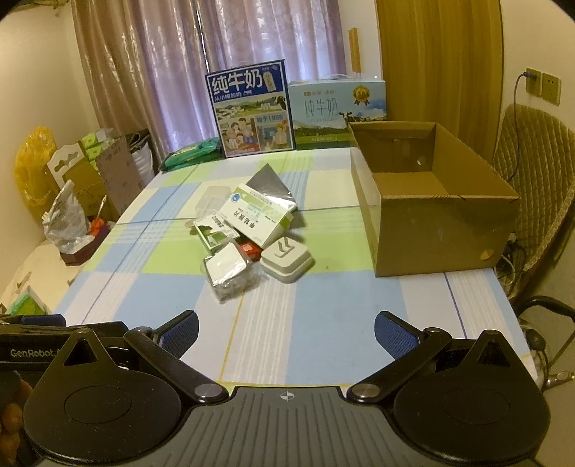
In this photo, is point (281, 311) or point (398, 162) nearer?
point (281, 311)

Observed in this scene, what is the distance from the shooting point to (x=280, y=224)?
0.42 meters

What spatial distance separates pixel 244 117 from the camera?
2.353 ft

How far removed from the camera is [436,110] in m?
0.75

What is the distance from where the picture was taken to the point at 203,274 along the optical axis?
1.412 ft

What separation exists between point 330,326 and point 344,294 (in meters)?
0.06

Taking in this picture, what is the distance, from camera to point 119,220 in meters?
0.63

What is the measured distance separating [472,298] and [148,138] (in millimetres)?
1920

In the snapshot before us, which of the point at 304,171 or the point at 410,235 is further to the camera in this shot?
the point at 304,171

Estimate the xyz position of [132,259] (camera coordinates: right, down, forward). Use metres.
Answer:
(-0.319, 0.022, 0.492)

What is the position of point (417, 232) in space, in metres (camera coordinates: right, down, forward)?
(0.166, -0.021, 0.314)

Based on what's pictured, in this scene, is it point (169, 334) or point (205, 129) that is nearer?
point (169, 334)

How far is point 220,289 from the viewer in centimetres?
37.3

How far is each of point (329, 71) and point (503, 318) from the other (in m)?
1.57

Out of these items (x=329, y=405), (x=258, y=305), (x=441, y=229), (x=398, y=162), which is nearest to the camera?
(x=329, y=405)

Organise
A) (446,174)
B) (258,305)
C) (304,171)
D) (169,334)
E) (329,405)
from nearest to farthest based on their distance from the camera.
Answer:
(329,405), (169,334), (258,305), (446,174), (304,171)

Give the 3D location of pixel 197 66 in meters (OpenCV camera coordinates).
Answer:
(-0.557, -1.136, 1.338)

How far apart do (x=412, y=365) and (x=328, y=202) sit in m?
0.49

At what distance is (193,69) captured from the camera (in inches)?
53.21

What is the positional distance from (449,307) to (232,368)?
292mm

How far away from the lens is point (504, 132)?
2.108 ft

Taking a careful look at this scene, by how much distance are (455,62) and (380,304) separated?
0.89 meters

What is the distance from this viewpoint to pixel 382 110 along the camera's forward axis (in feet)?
2.16
